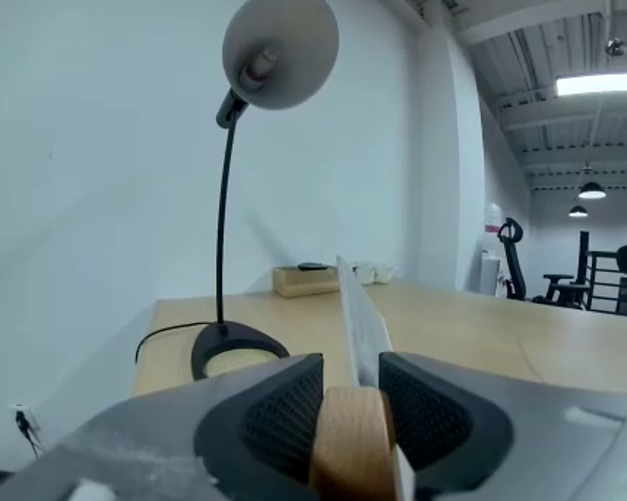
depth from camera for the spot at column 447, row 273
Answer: Roughly 1093 mm.
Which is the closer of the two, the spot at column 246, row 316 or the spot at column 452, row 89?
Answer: The spot at column 246, row 316.
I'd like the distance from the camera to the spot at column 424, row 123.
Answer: The depth is 1145 mm.
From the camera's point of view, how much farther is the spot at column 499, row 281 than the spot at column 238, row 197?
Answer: Depth difference is 711 mm.
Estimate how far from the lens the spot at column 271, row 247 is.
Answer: 755 mm from the camera.
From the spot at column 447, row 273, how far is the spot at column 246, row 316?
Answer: Somewhere around 1072 mm.
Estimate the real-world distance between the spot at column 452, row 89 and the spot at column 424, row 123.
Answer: I'd say 275 mm.
